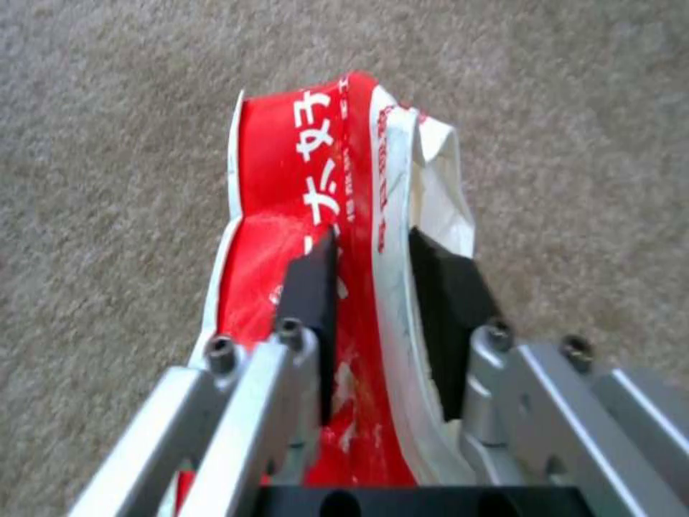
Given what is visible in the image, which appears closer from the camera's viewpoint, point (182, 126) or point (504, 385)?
point (504, 385)

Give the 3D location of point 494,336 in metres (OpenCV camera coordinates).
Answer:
(0.034, 0.013, 0.079)

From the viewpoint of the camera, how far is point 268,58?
0.672 feet

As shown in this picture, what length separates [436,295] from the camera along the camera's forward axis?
3.82 inches

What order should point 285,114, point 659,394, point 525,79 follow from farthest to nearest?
1. point 525,79
2. point 285,114
3. point 659,394

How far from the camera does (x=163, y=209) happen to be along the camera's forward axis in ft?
0.563

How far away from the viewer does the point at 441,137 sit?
0.123 metres

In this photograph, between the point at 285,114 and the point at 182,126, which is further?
the point at 182,126

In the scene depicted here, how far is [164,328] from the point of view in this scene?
0.151m

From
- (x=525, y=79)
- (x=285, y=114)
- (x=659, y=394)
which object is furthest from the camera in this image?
(x=525, y=79)

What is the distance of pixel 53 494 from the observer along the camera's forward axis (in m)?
0.132

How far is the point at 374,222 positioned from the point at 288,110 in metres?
0.054

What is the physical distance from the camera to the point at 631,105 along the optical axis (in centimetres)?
17.8

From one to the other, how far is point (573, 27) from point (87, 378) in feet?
0.925

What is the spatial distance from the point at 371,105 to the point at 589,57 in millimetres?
146

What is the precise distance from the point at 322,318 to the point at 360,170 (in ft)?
0.203

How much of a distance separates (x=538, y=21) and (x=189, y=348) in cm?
22.9

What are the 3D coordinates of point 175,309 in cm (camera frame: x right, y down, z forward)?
(-7.5, 1.7, 15.4)

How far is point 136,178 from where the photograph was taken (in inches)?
7.05

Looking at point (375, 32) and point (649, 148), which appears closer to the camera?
point (649, 148)

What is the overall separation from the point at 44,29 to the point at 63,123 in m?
0.072

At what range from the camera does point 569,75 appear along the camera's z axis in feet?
0.613

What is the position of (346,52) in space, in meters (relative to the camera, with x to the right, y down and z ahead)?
(0.000, -0.090, 0.203)
